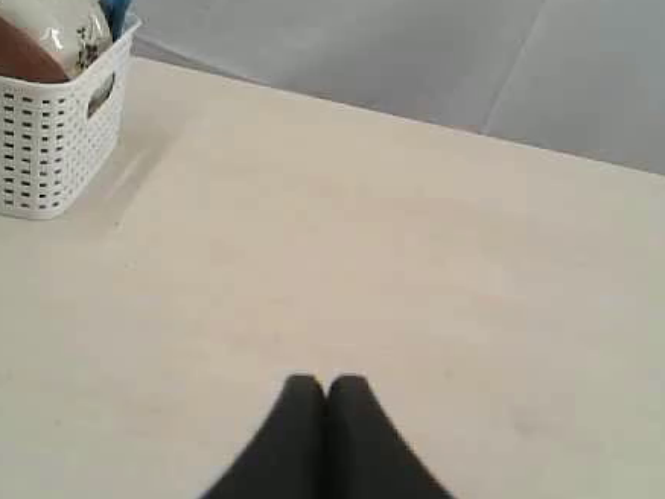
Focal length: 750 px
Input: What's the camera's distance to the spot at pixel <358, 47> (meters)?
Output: 0.80
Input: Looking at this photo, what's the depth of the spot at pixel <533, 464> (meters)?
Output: 0.36
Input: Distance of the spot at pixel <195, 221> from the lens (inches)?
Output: 18
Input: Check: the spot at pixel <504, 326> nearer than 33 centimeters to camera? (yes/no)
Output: No
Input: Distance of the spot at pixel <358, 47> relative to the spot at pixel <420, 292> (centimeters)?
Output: 42
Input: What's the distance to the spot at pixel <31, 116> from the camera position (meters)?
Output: 0.40
